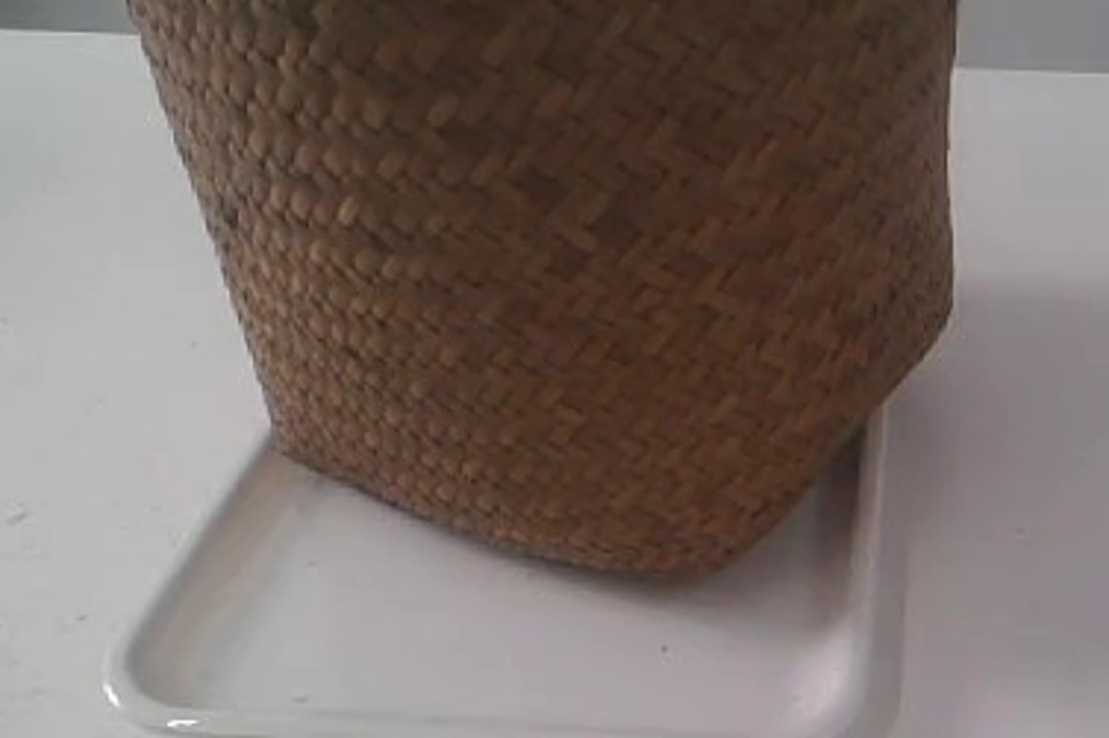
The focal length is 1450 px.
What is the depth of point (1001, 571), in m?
0.396
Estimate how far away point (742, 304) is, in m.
0.341
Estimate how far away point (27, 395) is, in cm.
50.6
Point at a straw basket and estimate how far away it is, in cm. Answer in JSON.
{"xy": [572, 192], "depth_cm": 31.5}
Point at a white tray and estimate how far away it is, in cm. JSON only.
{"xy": [322, 618], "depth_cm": 39.9}
